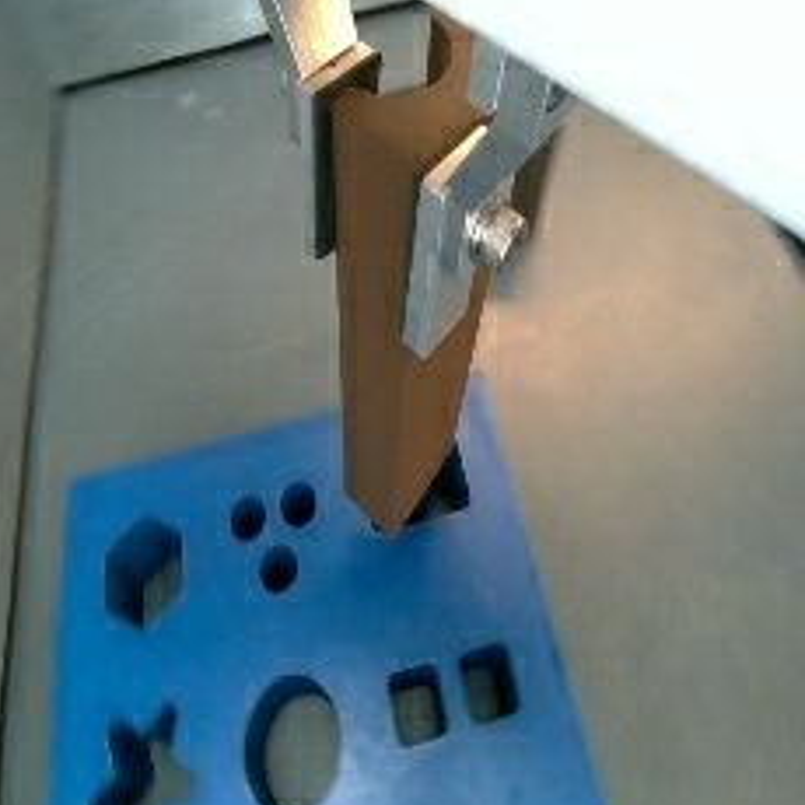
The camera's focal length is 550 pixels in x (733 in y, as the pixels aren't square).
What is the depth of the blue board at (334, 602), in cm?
26.4
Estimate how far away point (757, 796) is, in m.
0.26
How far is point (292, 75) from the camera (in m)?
0.13
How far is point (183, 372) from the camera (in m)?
0.37
